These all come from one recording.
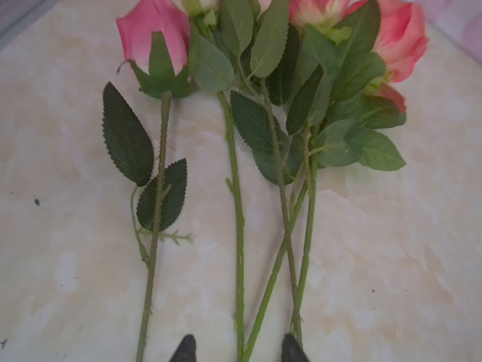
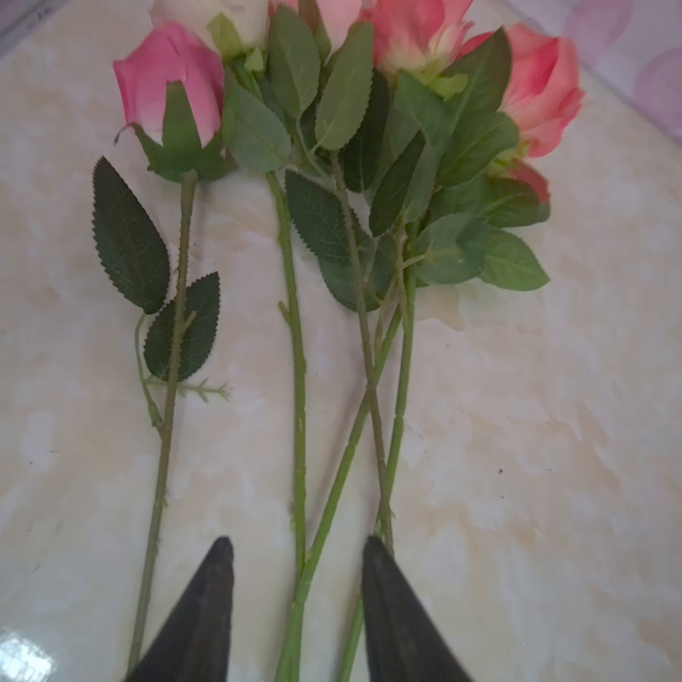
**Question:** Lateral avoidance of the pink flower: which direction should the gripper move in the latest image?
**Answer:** Right.

